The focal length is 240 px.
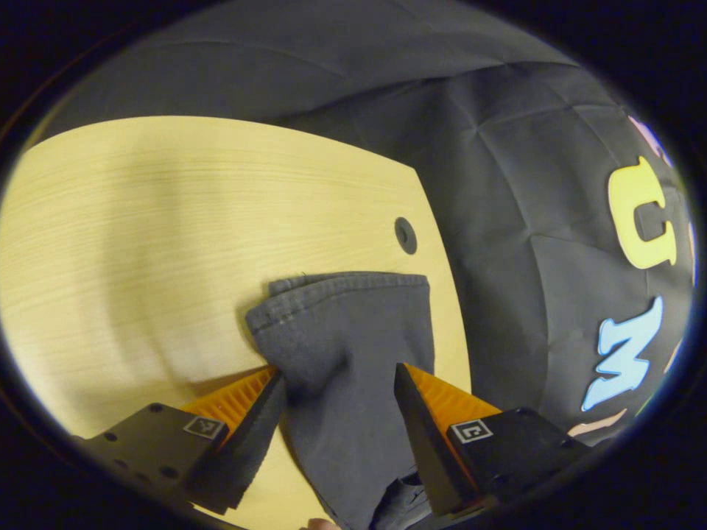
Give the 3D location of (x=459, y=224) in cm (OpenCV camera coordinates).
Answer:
(28.2, -12.0, 56.4)

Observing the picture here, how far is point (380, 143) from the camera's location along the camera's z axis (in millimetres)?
727

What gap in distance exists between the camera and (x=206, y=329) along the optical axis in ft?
0.349

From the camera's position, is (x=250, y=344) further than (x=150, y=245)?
Yes

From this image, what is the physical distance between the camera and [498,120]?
1.532 ft

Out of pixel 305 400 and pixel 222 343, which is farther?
pixel 305 400

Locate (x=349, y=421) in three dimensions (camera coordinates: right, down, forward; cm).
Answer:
(-0.1, 14.1, 14.7)

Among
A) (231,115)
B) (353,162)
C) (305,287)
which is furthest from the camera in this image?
(231,115)

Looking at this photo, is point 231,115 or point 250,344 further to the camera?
point 231,115

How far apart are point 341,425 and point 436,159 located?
72.9 centimetres

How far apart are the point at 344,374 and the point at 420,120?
827 millimetres

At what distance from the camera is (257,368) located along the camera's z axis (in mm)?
122

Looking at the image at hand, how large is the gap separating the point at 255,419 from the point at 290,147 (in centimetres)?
23.7

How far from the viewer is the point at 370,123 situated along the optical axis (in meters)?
0.734

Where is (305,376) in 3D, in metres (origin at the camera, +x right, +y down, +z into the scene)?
(-0.031, 0.085, 0.139)

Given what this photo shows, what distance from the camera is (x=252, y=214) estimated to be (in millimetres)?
148

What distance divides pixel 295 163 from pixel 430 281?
0.260m

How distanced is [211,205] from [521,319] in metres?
0.638

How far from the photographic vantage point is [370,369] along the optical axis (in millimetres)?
180

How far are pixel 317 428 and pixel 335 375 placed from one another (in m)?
0.049

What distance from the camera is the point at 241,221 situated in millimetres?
141

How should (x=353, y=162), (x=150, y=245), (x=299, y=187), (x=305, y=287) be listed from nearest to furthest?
1. (x=150, y=245)
2. (x=305, y=287)
3. (x=299, y=187)
4. (x=353, y=162)

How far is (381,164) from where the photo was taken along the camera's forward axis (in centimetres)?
33.0
